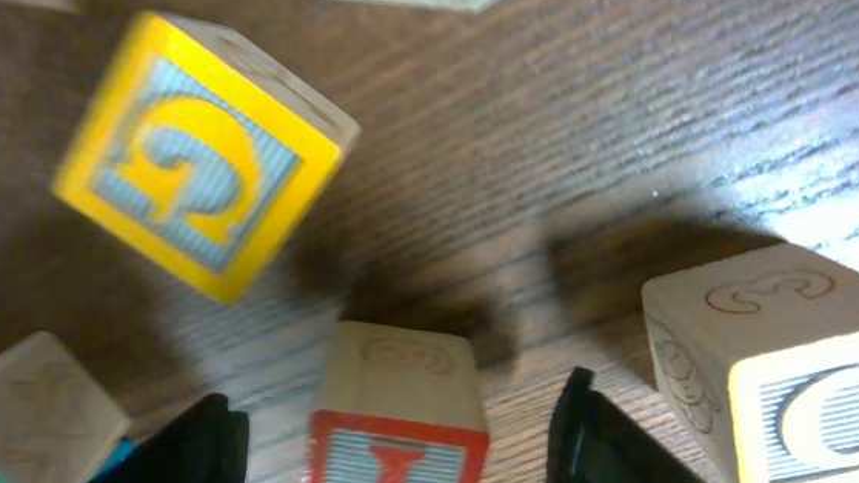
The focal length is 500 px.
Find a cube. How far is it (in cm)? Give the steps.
Location: (210, 148)
Edges: (102, 85), (299, 216)
Size in pixels = √((299 - 102)² + (216 - 85)²) = 237 px
Real size ≈ 3.1 cm
Depth = focal length × real size / size in pixels = 500 × 3.1 / 237 = 6.5 cm
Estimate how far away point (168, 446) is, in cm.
6.5
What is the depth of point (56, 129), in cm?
9.9
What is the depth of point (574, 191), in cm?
9.7
